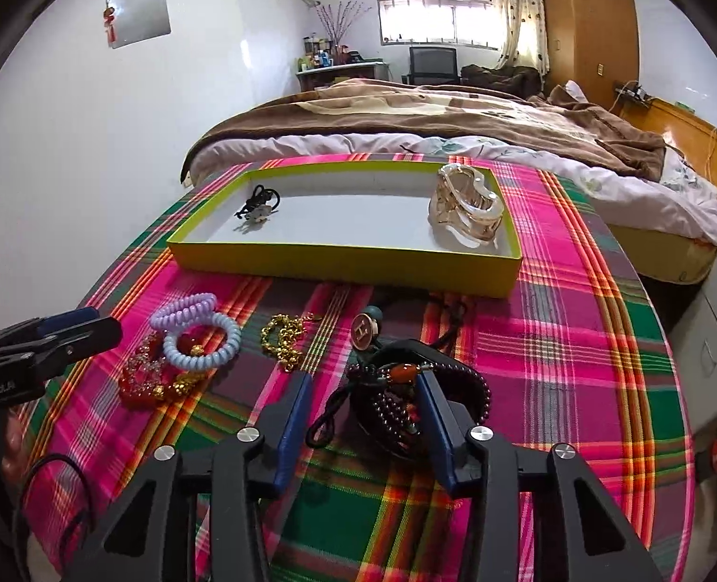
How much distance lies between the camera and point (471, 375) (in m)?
0.12

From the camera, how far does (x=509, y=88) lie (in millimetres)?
1634

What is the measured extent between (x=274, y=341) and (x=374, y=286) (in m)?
0.07

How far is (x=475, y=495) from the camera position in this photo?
59 millimetres

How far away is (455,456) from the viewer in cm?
6.8

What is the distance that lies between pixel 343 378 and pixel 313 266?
0.262ft

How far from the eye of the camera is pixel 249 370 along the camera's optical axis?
0.512ft

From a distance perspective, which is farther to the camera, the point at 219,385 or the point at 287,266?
the point at 287,266

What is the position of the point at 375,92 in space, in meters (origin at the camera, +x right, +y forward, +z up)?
(0.075, 1.096, 0.904)

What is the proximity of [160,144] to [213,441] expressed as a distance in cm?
162.5

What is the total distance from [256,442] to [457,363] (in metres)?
0.09

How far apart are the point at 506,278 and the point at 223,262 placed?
204 millimetres

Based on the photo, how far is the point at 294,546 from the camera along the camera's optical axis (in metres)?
0.09

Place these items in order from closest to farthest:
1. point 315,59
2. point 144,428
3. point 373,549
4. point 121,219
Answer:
point 373,549
point 144,428
point 121,219
point 315,59

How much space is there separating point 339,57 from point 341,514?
3.01 meters

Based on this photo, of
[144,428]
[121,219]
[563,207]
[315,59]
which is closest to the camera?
[144,428]

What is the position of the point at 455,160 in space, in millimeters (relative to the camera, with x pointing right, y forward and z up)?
(132, 353, 179)

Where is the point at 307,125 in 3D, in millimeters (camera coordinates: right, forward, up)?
(-145, 728, 475)

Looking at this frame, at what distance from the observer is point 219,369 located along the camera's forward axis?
0.518 feet

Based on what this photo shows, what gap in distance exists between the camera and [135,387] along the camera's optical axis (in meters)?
0.14

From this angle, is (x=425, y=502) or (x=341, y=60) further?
(x=341, y=60)

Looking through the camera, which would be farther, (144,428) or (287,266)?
(287,266)

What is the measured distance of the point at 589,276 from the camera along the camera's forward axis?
0.18m
